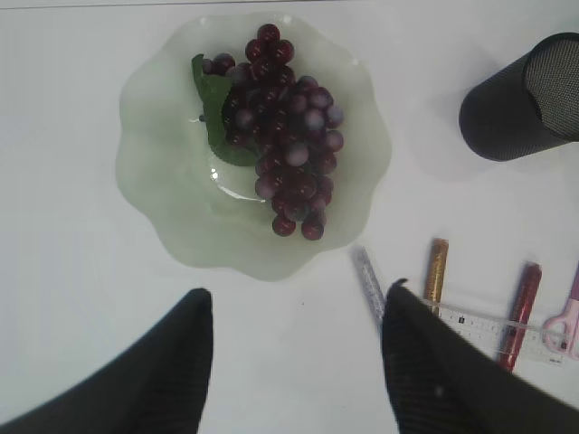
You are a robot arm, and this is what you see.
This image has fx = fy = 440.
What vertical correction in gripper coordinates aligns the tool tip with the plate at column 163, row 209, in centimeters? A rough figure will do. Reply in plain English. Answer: The TCP, moving up or down in the tool frame to center on the plate at column 163, row 209, needs to go 6 cm down.
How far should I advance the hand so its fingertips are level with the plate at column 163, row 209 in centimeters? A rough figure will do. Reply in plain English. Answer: Measured along the approach axis, the fingertips are short of the plate at column 163, row 209 by 23 cm.
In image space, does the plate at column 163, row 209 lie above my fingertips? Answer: Yes.
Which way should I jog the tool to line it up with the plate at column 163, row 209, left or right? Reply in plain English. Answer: Measured against the claw, the plate at column 163, row 209 lies left.
